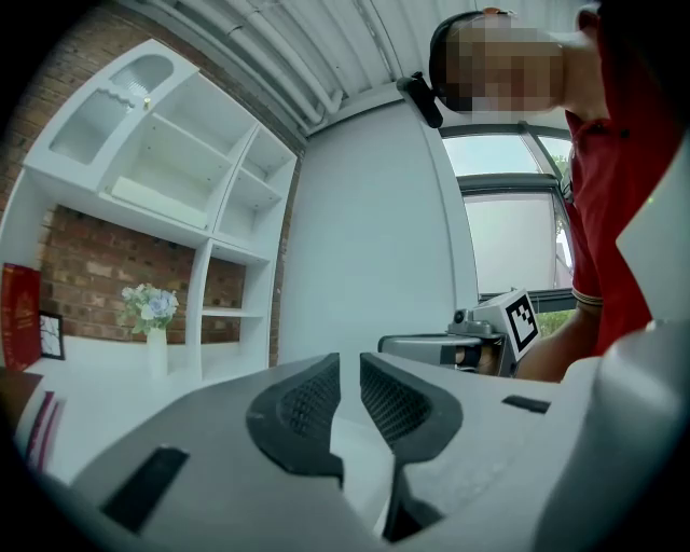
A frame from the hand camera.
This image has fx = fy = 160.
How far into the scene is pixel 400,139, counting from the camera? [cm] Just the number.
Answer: 91.8
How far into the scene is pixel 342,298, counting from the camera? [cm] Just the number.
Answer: 87.7
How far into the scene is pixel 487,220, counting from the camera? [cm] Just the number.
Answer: 84.1
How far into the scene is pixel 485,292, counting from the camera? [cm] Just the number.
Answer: 79.2
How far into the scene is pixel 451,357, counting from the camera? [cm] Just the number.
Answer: 12.9
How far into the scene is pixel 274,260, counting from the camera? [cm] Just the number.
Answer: 71.2
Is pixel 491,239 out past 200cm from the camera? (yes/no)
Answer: No
